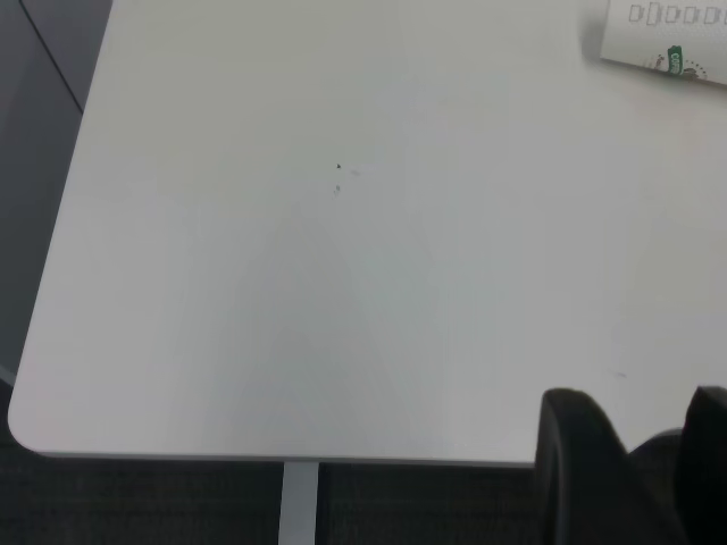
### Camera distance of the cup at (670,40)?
58.6 cm

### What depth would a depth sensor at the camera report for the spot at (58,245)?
53.9 cm

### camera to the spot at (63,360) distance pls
49.8 cm

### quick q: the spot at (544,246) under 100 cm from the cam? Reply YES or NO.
YES

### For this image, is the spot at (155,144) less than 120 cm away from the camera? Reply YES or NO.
YES

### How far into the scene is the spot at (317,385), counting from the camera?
48.5 cm

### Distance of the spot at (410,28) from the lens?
63.0 cm

